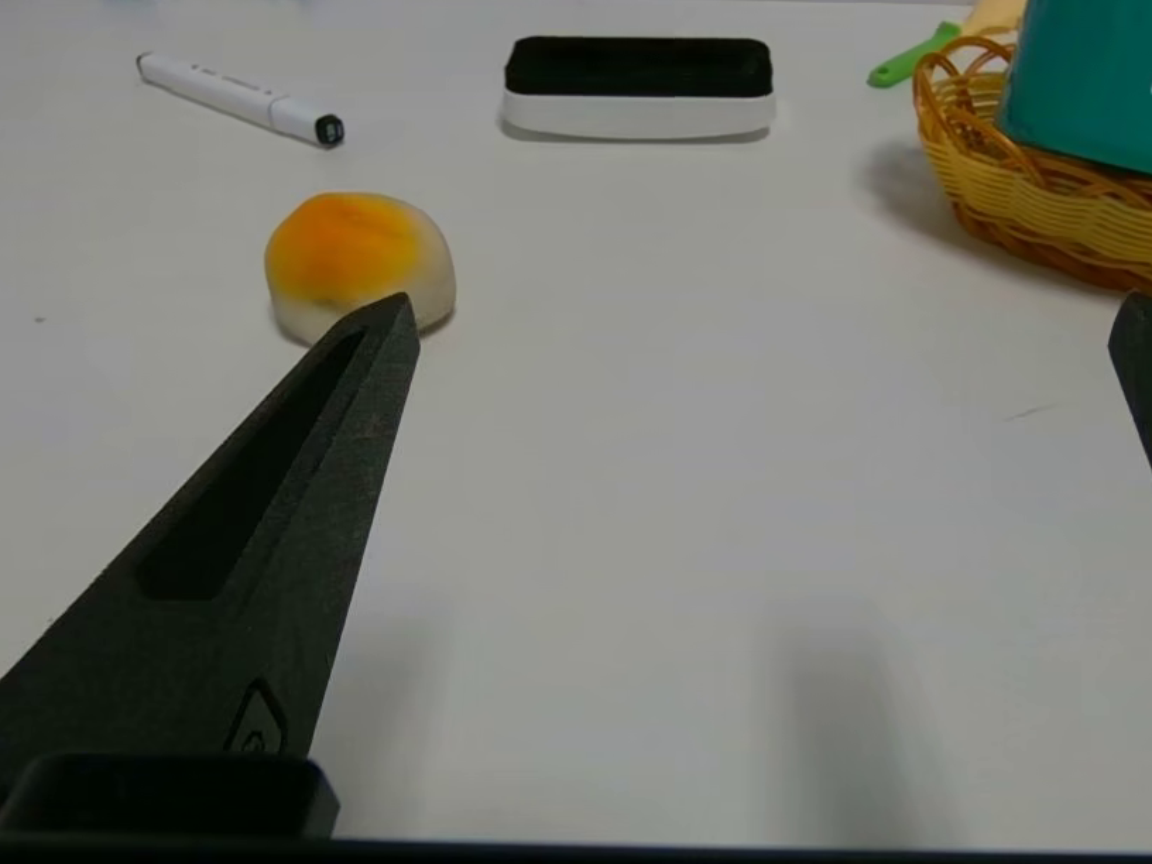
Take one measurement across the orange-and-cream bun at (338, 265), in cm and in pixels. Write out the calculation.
Real span ≈ 5.9 cm
Edges: (267, 275), (448, 252)
Apparent span = √((448 - 267)² + (275 - 252)²) = 182 px
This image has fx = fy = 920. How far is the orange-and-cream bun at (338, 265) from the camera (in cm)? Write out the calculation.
Distance = focal length · real span / apparent span = 920 · 5.9 / 182 = 29.8 cm
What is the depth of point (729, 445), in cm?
28.2
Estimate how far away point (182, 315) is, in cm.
33.2
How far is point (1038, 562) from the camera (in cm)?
24.8
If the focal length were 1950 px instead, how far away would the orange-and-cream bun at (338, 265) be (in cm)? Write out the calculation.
Distance = focal length · real span / apparent span = 1950 · 5.9 / 182 = 63.2 cm
